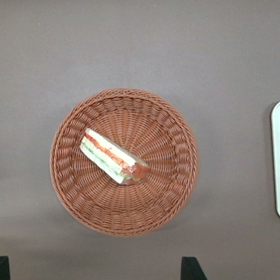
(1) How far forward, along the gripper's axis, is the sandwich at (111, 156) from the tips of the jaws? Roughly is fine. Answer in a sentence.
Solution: In the gripper's forward direction, the gap from the tips to the sandwich at (111, 156) measures 0.37 m.
